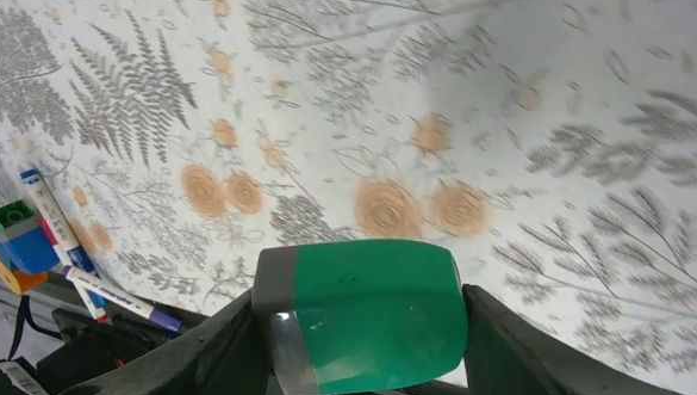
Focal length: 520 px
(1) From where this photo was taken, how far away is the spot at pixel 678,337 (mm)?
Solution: I'd say 209 millimetres.
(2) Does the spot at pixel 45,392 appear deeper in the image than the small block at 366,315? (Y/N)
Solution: Y.
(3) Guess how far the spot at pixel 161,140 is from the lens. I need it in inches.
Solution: Close to 14.2 inches.
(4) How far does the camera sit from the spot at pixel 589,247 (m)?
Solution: Close to 0.216 metres.
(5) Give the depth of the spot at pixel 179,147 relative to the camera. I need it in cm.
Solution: Around 35.2 centimetres.
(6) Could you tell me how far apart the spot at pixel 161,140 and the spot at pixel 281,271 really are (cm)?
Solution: My estimate is 26.1 centimetres.
